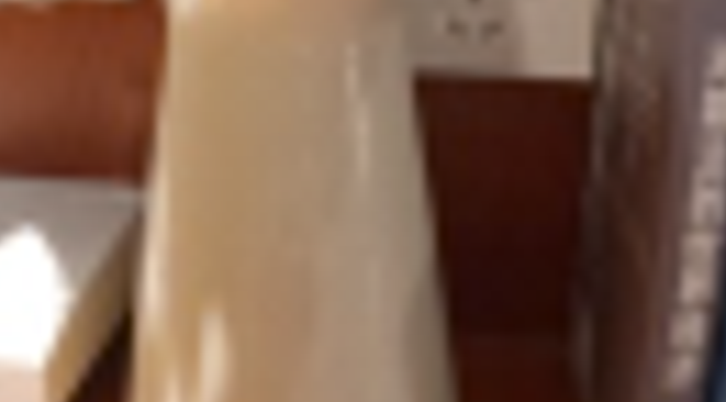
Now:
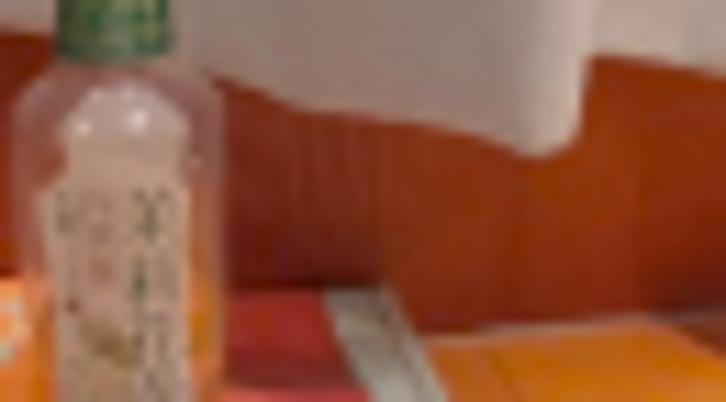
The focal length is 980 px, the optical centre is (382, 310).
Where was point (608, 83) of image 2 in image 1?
out of view
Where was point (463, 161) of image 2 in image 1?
out of view
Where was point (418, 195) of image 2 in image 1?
out of view
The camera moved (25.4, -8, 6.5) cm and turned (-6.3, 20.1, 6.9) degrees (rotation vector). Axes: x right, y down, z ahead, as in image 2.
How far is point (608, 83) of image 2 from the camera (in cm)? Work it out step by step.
Same point in image 1: out of view, so can't triangulate
Depth by eye ≈ 47.7 cm
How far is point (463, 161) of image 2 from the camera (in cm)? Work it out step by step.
Same point in image 1: out of view, so can't triangulate
Depth by eye ≈ 47.7 cm
